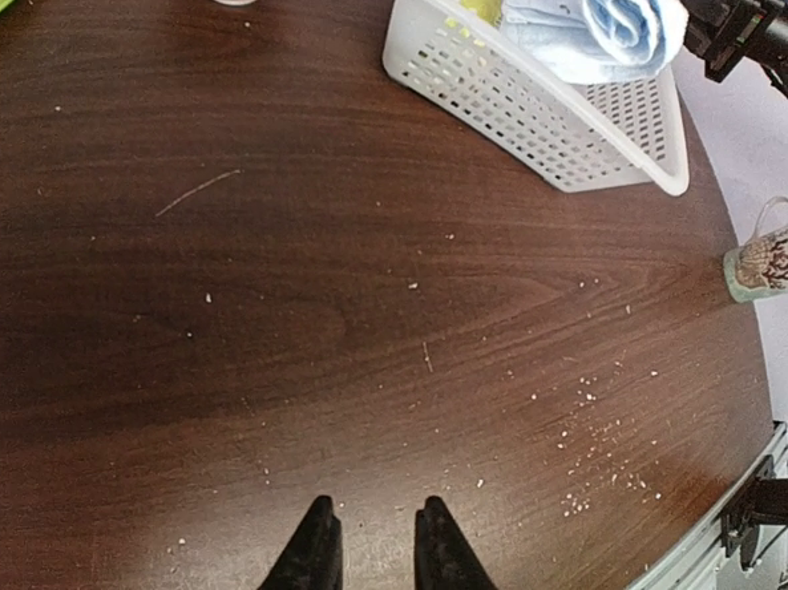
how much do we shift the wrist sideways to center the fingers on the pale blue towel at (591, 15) 4.9 in to the right
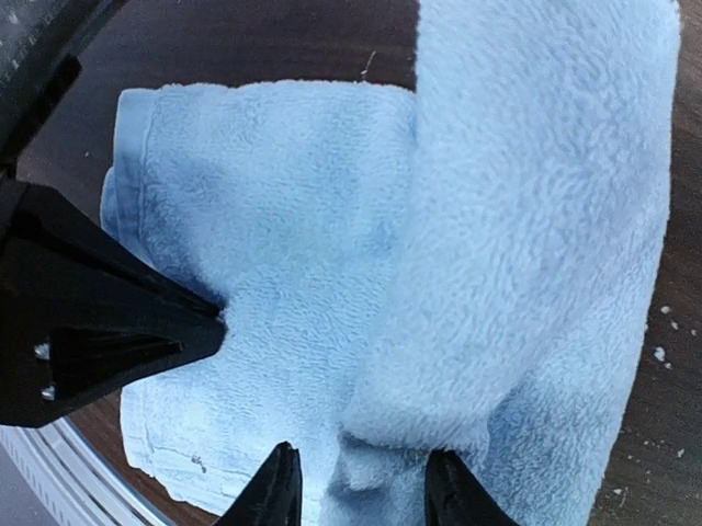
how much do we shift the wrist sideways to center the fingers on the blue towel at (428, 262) 0.5 in to the right
